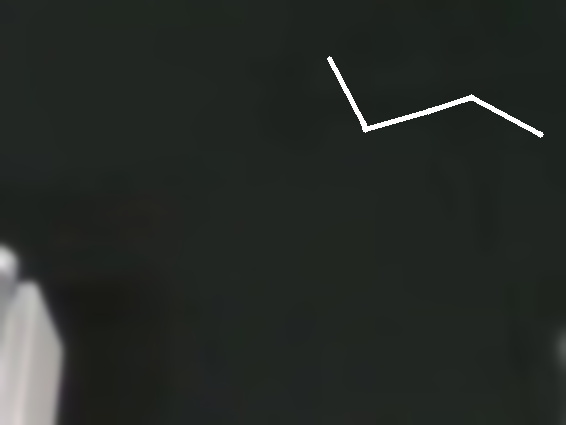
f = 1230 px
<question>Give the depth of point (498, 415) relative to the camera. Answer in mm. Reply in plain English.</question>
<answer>Looking through the camera, point (498, 415) is about 558 mm away.</answer>
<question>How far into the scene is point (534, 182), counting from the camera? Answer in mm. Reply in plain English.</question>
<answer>The range from the camera to point (534, 182) is 671 mm.</answer>
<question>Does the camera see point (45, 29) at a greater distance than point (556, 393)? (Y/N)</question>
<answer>Y</answer>
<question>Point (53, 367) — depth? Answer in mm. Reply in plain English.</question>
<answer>In this image, the depth of point (53, 367) is roughly 577 mm.</answer>
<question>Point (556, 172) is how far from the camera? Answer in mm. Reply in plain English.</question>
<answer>In camera coordinates, point (556, 172) has a depth of 675 mm.</answer>
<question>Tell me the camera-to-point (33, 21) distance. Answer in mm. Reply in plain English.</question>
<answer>The distance from the camera to point (33, 21) is 835 mm.</answer>
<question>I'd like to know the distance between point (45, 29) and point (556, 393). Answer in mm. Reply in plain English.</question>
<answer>Straight-line distance, point (45, 29) to point (556, 393): 439 mm.</answer>
